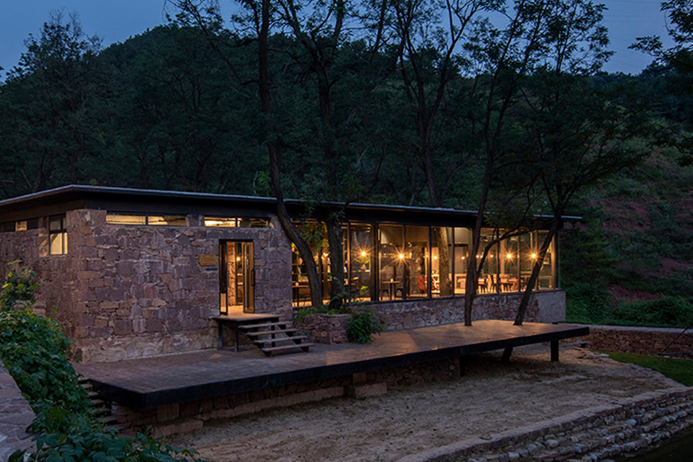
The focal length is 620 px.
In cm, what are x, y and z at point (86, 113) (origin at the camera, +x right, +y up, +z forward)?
(-1163, 524, 2625)

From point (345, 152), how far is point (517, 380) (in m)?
6.97

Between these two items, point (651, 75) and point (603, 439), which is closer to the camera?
point (603, 439)

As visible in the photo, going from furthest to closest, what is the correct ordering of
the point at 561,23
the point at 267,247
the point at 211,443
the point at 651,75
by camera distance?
1. the point at 651,75
2. the point at 561,23
3. the point at 267,247
4. the point at 211,443

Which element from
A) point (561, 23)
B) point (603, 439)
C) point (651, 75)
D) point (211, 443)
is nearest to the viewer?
point (211, 443)

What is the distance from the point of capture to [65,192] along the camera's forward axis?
10.4 meters

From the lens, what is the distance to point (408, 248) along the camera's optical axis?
17.5 meters

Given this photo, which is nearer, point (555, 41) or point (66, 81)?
point (555, 41)

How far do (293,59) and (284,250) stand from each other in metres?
5.91

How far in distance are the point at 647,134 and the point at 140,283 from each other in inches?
490

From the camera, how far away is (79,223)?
1034cm

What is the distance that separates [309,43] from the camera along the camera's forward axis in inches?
618

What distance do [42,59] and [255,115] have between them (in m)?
18.6

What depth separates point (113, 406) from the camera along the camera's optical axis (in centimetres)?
924

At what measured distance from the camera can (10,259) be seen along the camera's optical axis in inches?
509

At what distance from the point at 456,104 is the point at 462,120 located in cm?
223

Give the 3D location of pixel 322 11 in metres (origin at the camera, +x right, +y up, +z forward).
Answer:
(-0.69, 5.76, 15.89)

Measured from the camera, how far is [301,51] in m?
17.5

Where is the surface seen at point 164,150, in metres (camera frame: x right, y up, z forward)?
(-8.25, 3.67, 26.99)

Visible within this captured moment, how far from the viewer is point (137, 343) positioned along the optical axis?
11100 mm

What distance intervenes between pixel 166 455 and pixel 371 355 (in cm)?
836

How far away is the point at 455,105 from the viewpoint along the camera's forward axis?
2120 cm
